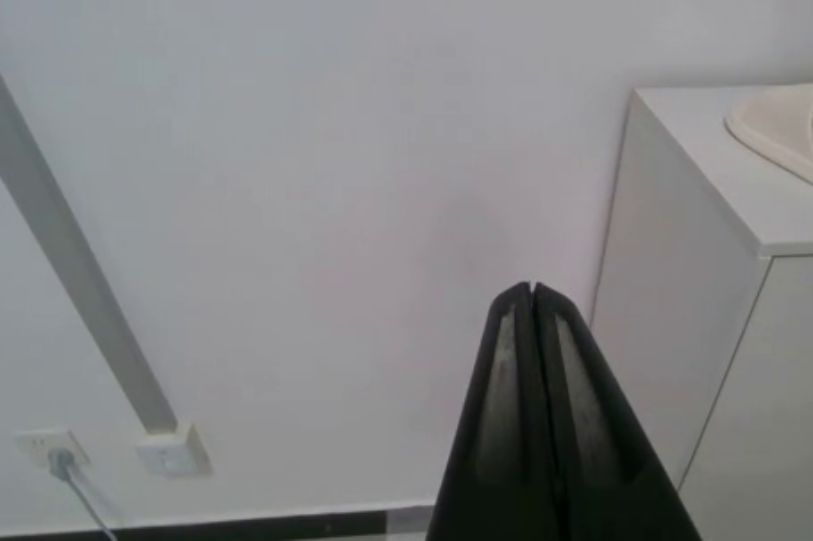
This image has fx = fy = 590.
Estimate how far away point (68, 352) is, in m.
0.649
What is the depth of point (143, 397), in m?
0.690
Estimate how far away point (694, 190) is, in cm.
40.6
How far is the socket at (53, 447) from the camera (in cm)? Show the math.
Real size ≈ 7.2 cm
Opposite edges: (20, 449), (79, 446)
Apparent size = sqrt((79 - 20)^2 + (449 - 446)^2) = 59 px
Distance from the camera = focal length * real size / apparent size = 590 * 7.2 / 59 = 72.0 cm
